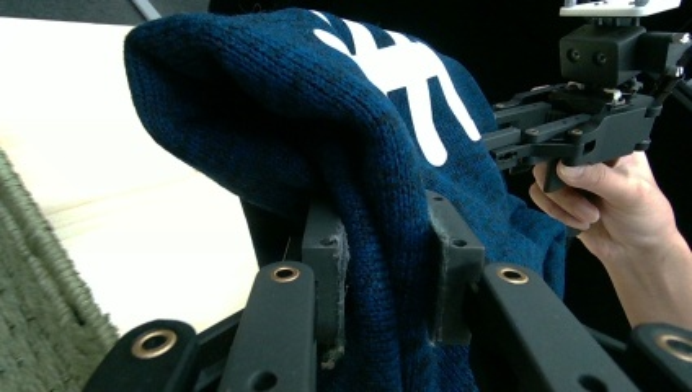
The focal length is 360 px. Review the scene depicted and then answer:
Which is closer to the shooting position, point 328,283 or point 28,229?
point 328,283

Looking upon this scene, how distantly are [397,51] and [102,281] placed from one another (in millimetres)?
261

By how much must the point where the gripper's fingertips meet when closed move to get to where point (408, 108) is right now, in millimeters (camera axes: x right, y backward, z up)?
(15, -24, 41)

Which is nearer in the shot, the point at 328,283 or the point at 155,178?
the point at 328,283

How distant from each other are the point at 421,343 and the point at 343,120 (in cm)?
5.8

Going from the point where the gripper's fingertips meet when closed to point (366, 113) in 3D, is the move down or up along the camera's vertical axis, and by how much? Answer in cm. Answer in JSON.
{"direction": "up", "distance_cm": 2.5}

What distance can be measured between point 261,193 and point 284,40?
0.039m

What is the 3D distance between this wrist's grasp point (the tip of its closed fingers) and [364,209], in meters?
0.029

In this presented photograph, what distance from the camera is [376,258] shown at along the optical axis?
0.084 m

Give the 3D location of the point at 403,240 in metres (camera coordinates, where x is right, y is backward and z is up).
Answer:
(0.013, -0.083, -0.010)

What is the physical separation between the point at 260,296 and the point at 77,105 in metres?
0.379

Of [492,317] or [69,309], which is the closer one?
[492,317]

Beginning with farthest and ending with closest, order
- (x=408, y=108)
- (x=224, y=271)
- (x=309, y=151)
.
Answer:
(x=224, y=271) → (x=408, y=108) → (x=309, y=151)

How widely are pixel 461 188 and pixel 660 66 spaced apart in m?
0.163

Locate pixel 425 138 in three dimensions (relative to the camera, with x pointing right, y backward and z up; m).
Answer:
(0.031, -0.141, 0.023)

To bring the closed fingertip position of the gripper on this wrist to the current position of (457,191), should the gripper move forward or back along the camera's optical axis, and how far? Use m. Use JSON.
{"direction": "forward", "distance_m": 0.022}

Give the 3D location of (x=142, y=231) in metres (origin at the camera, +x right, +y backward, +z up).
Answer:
(-0.171, -0.296, -0.029)

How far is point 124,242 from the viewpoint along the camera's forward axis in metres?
0.283

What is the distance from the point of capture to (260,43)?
74 mm

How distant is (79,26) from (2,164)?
0.334 m

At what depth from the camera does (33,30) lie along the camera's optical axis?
36.2cm

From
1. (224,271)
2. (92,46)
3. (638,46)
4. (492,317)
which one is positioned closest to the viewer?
(492,317)

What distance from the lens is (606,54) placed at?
0.214 meters

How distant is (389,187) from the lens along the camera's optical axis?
0.264 ft

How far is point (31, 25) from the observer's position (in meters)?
0.365

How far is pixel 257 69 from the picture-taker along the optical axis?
0.073m

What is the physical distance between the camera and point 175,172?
0.349 metres
